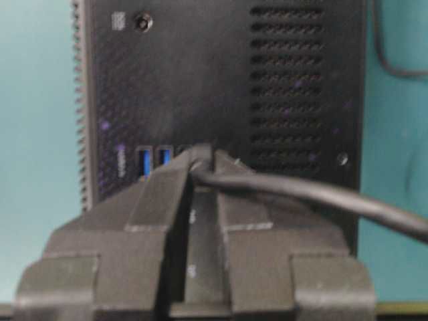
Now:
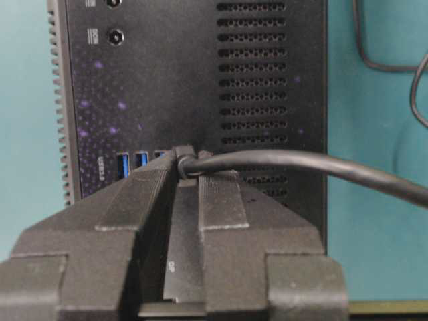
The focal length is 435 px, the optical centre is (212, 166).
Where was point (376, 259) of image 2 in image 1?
[391, 271]
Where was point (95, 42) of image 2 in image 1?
[121, 27]
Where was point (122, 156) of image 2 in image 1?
[143, 151]
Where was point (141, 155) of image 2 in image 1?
[164, 151]
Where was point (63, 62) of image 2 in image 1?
[86, 47]
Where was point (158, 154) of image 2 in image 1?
[182, 150]
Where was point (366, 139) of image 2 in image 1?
[383, 146]
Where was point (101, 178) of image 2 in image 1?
[122, 173]
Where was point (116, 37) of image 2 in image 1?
[142, 23]
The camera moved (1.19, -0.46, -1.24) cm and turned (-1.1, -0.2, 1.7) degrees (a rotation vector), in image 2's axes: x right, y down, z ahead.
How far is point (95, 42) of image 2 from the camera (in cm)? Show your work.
Match in image 1: (121, 27)
Lens distortion: small
Without the rotation = (121, 27) rotated by (1.1, 0.2, -1.7) degrees = (118, 21)
Disparity in x = 118 − 95 = 23 px
Pixels from centre = 118 − 212 = -94 px
Depth = (focal length × move right − pixels from centre × move ahead) / disparity = (435 × 1.19 − (-94) × (-1.24)) / 23 = (517.65 − 116.56) / 23 = 401.09 / 23 = 17.4 cm
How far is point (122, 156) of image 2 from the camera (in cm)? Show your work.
Match in image 1: (143, 151)
Lens distortion: small
Without the rotation = (143, 151) rotated by (1.1, 0.2, -1.7) degrees = (144, 145)
Disparity in x = 144 − 122 = 22 px
Pixels from centre = 144 − 212 = -68 px
Depth = (focal length × move right − pixels from centre × move ahead) / disparity = (435 × 1.19 − (-68) × (-1.24)) / 22 = (517.65 − 84.32) / 22 = 433.33 / 22 = 19.7 cm
